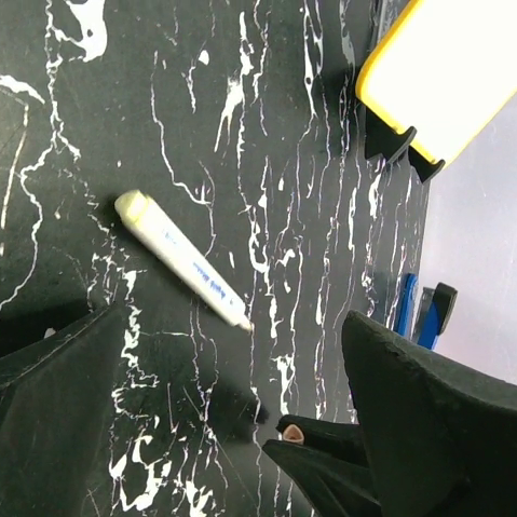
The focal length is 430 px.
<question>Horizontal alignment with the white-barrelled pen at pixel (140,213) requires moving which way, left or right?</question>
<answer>Left.</answer>
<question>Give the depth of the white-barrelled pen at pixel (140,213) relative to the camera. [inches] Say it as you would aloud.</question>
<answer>Six inches.</answer>
